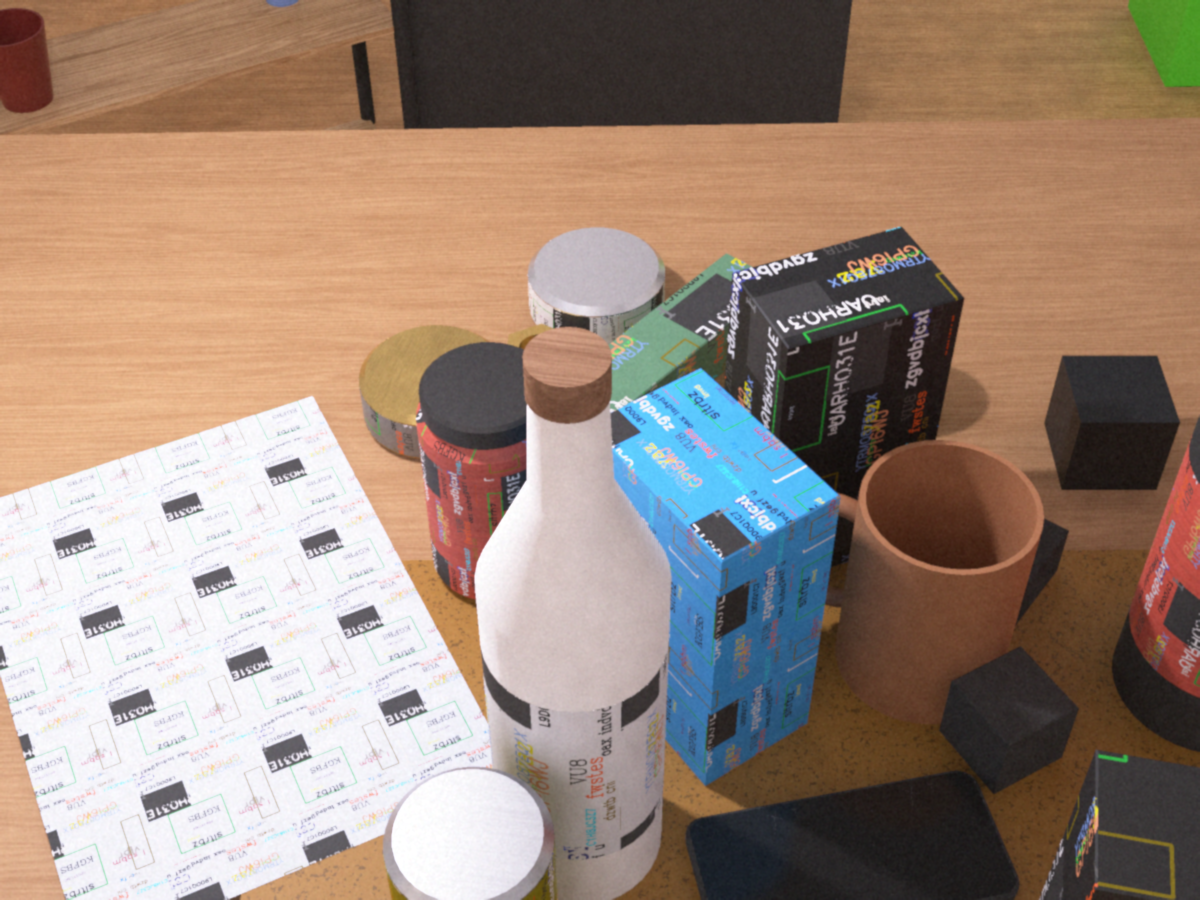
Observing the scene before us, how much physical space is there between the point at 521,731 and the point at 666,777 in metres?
0.155

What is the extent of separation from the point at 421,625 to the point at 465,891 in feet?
0.841

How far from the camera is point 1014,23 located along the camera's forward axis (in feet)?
8.513

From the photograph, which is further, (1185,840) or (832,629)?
(832,629)

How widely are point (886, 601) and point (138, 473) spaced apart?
435 mm

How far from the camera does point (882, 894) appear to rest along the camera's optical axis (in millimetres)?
729

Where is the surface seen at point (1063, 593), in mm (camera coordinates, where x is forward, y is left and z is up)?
(861, -245, -76)

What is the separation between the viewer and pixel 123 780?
2.568 feet

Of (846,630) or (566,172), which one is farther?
(566,172)

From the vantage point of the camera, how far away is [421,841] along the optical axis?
2.036ft

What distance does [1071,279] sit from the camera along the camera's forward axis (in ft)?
3.431

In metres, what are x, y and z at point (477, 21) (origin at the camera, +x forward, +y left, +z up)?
(2.132, 0.161, 0.562)

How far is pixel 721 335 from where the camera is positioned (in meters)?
0.959

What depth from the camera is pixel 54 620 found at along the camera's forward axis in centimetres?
85.2

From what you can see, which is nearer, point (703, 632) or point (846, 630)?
point (703, 632)

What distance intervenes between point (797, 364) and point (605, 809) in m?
0.220

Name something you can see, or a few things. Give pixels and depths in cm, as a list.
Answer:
- box (844,354): 75.7 cm
- jar (471,452): 77.7 cm

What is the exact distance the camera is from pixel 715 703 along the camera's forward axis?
0.732m
